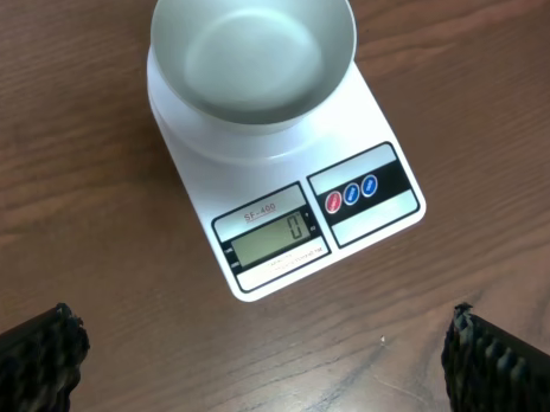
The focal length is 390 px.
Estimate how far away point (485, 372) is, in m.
0.08
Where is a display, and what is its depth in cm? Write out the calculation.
Location: (286, 232)
Edge pixels: (236, 254), (305, 223)
Apparent size = sqrt((305 - 236)**2 + (254 - 223)**2) = 76 px
Actual size ~ 5.2 cm
Distance = focal length * actual size / apparent size = 390 * 5.2 / 76 = 26.7 cm
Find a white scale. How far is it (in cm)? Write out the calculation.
Location: (305, 192)
Edge pixels: (185, 184), (372, 97)
Apparent size = sqrt((372 - 185)**2 + (184 - 97)**2) = 206 px
Actual size ~ 14.9 cm
Distance = focal length * actual size / apparent size = 390 * 14.9 / 206 = 28.2 cm
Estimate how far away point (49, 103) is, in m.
0.30
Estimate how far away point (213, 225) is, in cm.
26.1
